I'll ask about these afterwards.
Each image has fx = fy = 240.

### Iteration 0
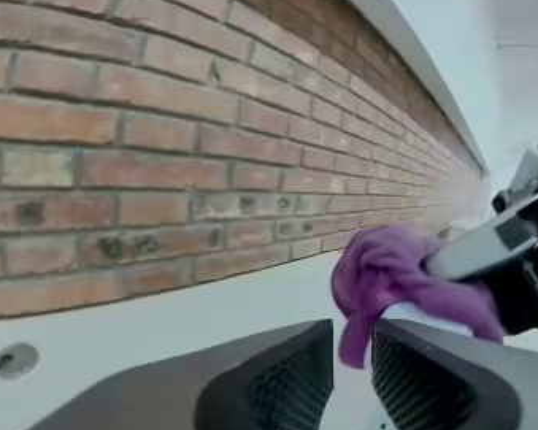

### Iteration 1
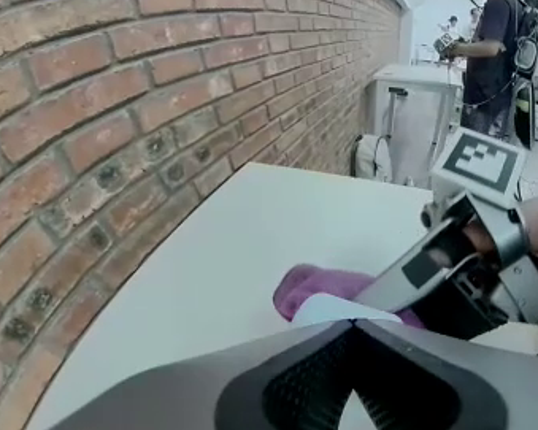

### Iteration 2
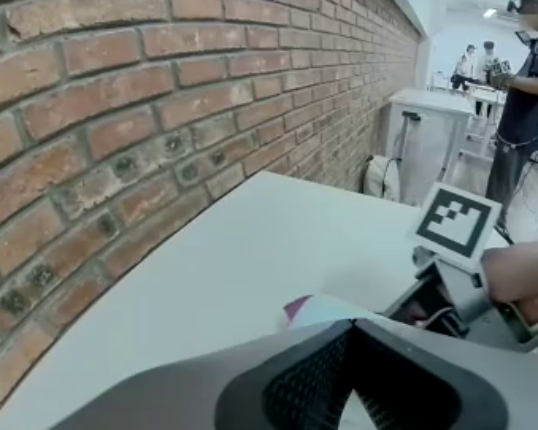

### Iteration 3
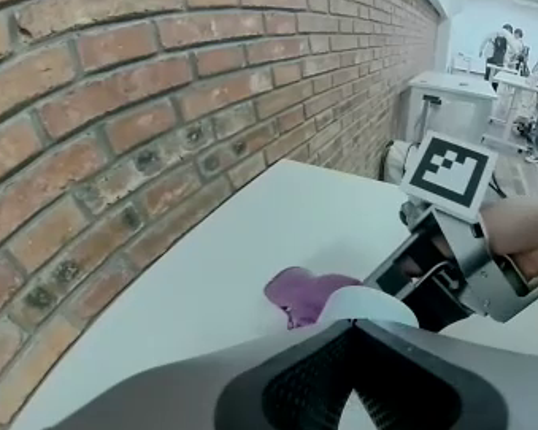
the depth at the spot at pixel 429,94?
Its depth is about 129.9 centimetres.
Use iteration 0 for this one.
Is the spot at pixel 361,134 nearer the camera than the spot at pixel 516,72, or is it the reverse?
The spot at pixel 361,134, it seems.
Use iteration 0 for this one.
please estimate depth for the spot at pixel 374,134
About 70.6 centimetres.
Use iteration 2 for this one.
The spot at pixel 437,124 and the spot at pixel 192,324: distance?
Around 277.9 centimetres, point to point.
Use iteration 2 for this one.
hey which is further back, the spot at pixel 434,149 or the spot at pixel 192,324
the spot at pixel 434,149
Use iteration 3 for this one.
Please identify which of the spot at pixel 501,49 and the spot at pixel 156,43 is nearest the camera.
The spot at pixel 156,43 is the nearer one.
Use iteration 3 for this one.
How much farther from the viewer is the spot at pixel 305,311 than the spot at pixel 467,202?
I'd say 7.7 centimetres.
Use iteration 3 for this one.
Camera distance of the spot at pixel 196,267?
Roughly 40.8 centimetres.
